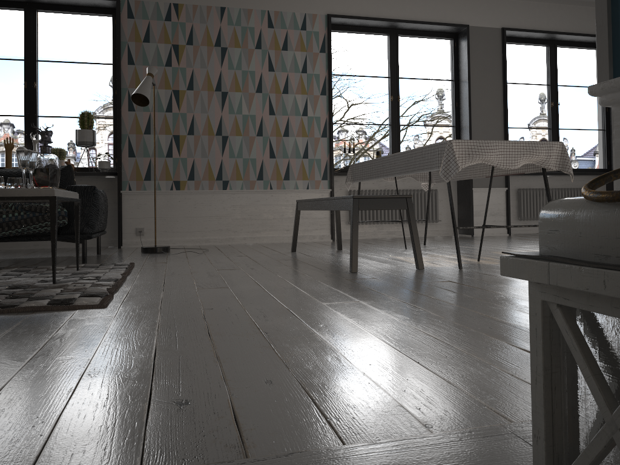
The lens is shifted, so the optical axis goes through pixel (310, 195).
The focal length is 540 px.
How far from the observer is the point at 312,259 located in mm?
4003

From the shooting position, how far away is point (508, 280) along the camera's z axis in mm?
2715

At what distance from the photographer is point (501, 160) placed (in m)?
3.32

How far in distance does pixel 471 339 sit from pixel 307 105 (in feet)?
15.9

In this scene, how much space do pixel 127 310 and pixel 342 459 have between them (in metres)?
1.45

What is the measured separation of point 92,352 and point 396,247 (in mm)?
3864

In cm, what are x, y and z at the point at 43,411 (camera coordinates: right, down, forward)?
(-51, 42, 104)

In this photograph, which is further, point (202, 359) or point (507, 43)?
point (507, 43)

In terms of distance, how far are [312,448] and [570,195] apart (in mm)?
7295

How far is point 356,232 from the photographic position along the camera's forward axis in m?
3.18

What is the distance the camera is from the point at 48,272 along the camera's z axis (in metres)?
3.31

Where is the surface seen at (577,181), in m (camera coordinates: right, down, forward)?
(3.67, -0.20, 7.34)

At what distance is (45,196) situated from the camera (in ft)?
8.91

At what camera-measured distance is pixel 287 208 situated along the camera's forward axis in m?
6.04

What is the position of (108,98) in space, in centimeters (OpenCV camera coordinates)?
(-1310, -631, 3487)

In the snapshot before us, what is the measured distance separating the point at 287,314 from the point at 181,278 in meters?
1.22

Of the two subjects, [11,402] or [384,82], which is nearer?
[11,402]

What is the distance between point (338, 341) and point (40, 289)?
1.67 meters

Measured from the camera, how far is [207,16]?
5880mm

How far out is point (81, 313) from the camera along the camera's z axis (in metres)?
2.02

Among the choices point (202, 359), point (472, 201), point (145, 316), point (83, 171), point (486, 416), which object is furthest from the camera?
point (472, 201)

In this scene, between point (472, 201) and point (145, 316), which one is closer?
point (145, 316)

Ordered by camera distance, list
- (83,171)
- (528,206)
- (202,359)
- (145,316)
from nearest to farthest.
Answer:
(202,359) < (145,316) < (83,171) < (528,206)
